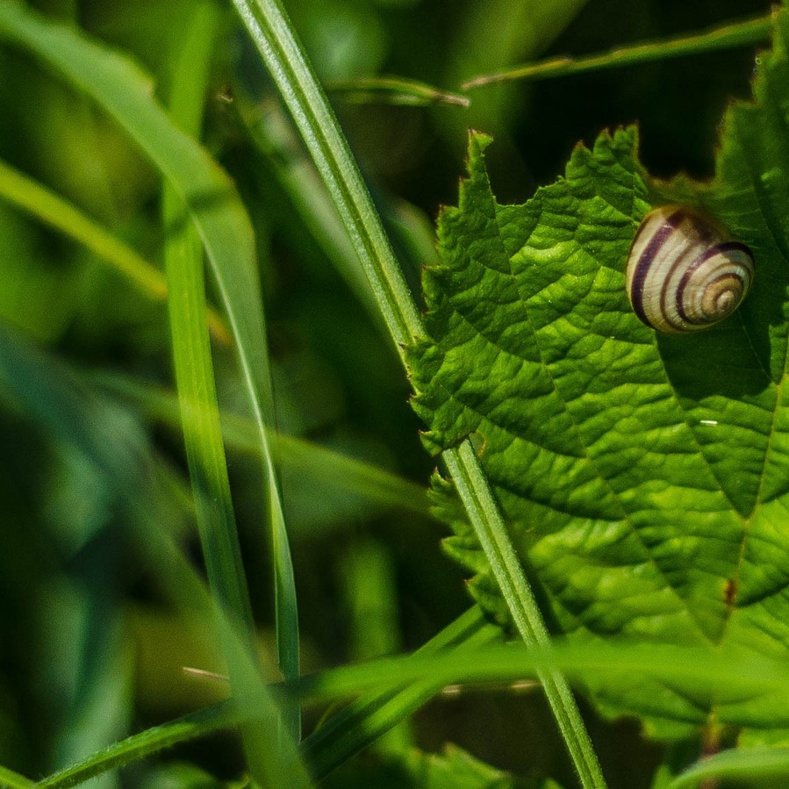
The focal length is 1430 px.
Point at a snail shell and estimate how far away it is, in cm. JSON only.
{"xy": [685, 271], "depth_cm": 17.9}
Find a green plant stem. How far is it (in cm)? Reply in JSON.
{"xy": [635, 53], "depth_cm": 24.6}
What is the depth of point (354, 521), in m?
0.280
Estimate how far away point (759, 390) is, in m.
0.195
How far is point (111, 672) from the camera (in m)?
0.258
